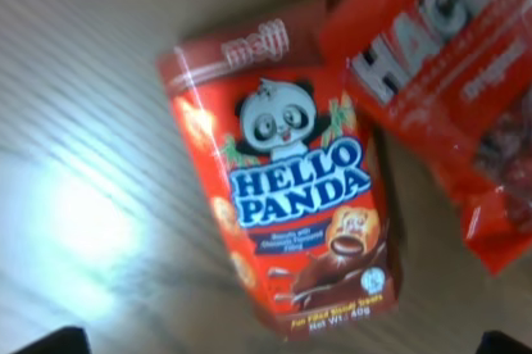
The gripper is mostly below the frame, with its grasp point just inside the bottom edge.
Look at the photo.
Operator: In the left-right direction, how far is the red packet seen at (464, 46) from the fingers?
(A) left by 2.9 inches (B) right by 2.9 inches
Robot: B
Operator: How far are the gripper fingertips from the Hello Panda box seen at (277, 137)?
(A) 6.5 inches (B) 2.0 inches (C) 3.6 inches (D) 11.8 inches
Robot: C
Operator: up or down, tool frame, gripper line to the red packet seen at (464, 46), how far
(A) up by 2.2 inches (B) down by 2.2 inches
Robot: A
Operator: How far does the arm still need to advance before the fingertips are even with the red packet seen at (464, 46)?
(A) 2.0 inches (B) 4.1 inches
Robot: B
